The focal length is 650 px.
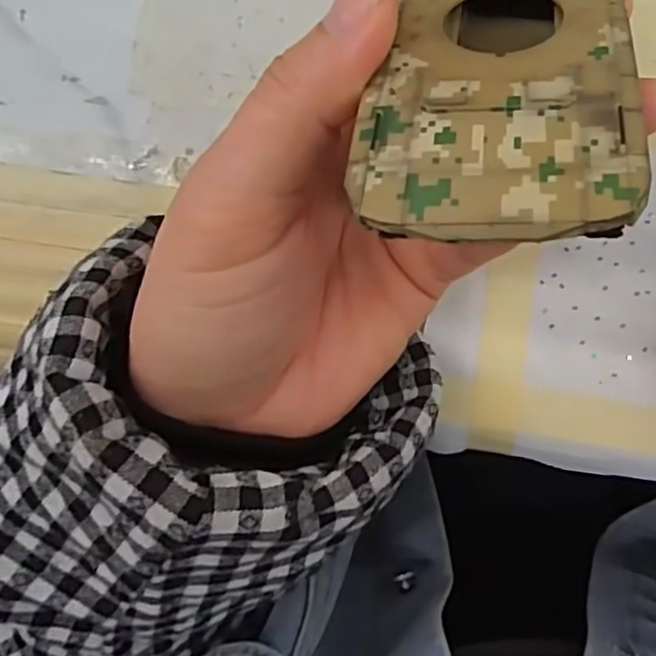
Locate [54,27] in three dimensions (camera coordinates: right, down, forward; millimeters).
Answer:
(-94, -108, 239)

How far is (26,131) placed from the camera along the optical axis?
246mm

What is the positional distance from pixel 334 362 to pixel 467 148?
0.267ft

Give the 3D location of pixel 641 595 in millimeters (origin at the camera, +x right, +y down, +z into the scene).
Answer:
(143, 118, 297)

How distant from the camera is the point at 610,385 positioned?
197 mm

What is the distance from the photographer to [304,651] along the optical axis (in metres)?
0.25

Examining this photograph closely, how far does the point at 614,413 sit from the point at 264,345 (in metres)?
0.12

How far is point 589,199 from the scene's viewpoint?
0.301 feet

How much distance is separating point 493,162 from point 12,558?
155mm

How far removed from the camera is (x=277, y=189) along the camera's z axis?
12.7 cm

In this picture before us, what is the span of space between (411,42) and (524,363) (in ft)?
0.39

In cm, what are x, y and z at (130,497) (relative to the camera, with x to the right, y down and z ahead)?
(-3.6, 3.1, 15.2)

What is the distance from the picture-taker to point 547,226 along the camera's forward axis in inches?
3.65

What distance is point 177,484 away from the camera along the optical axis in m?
0.15

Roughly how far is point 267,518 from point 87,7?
0.607 feet

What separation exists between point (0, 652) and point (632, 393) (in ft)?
0.70

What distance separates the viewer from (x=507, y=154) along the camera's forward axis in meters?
0.10

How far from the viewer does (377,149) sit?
0.11 metres
